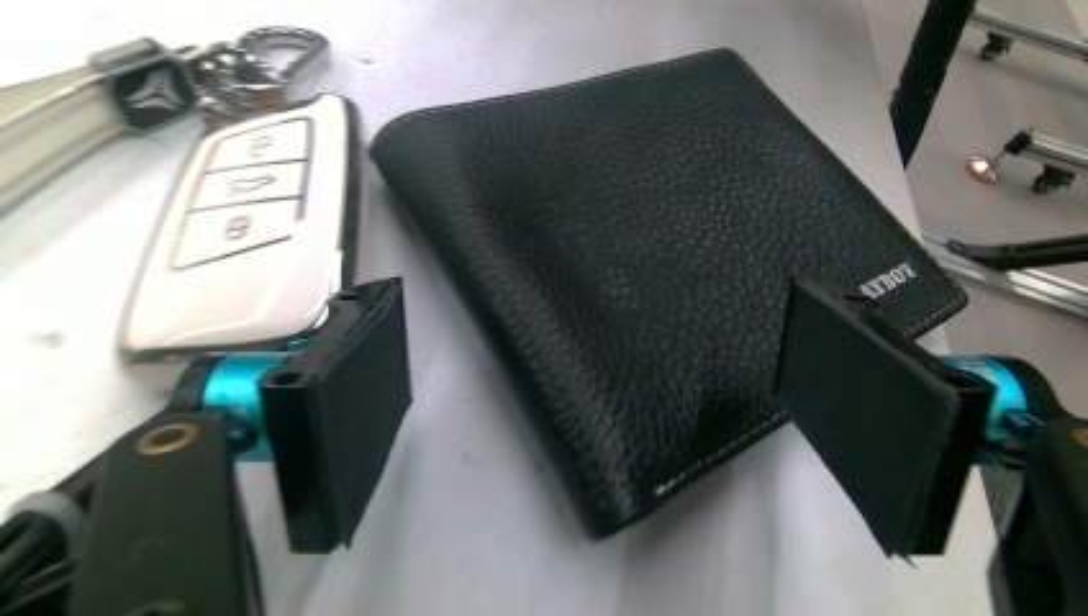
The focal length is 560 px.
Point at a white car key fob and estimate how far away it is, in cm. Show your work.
Pixel: (247, 265)
Endpoints: (158, 230), (360, 217)
Apparent size = √((360 - 158)² + (230 - 217)²) = 202 px
Actual size ≈ 3.7 cm
Depth = focal length × actual size / apparent size = 560 × 3.7 / 202 = 10.3 cm
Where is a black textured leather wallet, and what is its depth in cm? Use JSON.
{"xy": [629, 198], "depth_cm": 12.0}
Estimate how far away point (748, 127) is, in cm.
14.0
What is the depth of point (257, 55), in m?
0.152
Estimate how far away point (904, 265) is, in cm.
12.6
